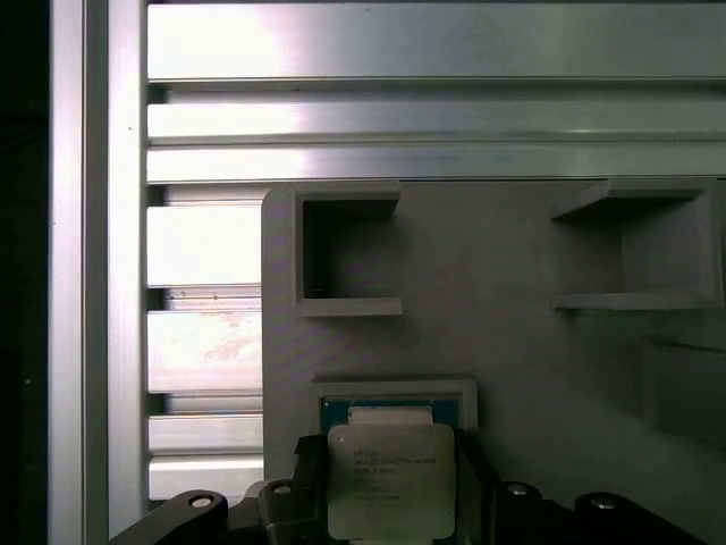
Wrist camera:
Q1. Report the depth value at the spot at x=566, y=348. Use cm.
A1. Around 16.7 centimetres

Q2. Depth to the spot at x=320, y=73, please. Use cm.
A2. Around 17.5 centimetres

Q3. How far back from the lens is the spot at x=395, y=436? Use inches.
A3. Around 5.8 inches

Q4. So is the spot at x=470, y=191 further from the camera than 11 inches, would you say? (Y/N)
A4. N

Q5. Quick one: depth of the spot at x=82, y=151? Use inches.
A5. Around 6.7 inches

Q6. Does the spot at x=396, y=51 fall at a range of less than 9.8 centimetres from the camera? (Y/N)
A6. N

